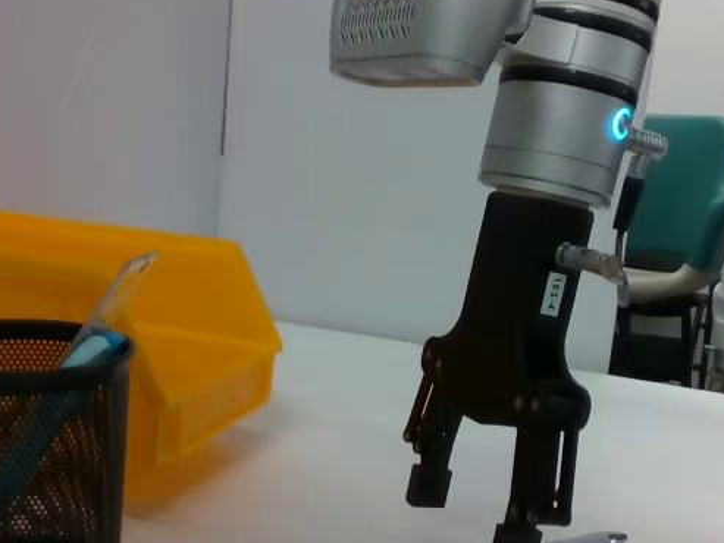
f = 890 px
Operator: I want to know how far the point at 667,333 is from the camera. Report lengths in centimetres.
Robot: 255 cm
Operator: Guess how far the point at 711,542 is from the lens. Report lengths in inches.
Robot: 18 in
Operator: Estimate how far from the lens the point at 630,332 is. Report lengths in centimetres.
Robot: 253 cm
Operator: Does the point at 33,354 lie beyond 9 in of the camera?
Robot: Yep
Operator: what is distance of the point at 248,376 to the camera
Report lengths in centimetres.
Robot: 51 cm
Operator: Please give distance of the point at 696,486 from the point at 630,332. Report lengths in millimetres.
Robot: 2063 mm
